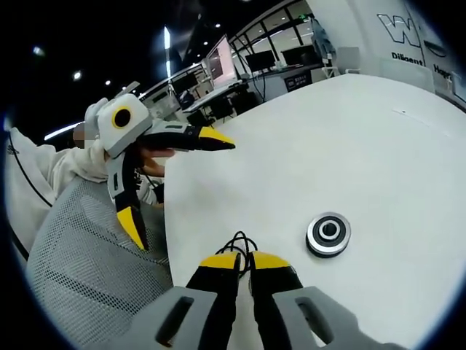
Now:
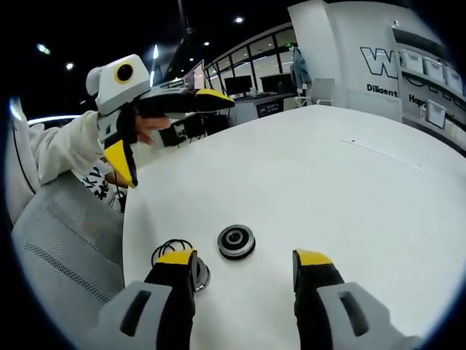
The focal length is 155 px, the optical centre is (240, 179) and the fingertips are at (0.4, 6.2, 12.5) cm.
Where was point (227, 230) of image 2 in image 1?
[320, 220]
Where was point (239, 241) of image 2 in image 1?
[335, 235]
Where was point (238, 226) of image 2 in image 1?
[330, 214]
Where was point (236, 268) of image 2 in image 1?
[326, 268]
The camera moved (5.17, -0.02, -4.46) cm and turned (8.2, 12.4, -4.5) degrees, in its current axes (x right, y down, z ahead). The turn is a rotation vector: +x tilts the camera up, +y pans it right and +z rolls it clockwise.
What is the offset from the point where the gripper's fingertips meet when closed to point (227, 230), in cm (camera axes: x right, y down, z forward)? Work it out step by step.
Match in image 1: (320, 220)
Lens distortion: too large to triangulate
Depth by eye ≈ 17.4 cm
Right of the camera ≈ -1.5 cm
Down from the camera ≈ 5.9 cm
Offset = (right, down, depth) - fingertips = (-1.5, 5.9, 17.4) - (0.4, 6.2, 12.5) = (-1.9, -0.3, 4.9) cm
Between the fingers? no
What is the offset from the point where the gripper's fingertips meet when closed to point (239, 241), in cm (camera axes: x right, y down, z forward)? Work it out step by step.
Match in image 1: (335, 235)
Lens distortion: too large to triangulate
Depth by eye ≈ 15.6 cm
Right of the camera ≈ -0.1 cm
Down from the camera ≈ 6.7 cm
Offset = (right, down, depth) - fingertips = (-0.1, 6.7, 15.6) - (0.4, 6.2, 12.5) = (-0.5, 0.5, 3.1) cm
Between the fingers? no
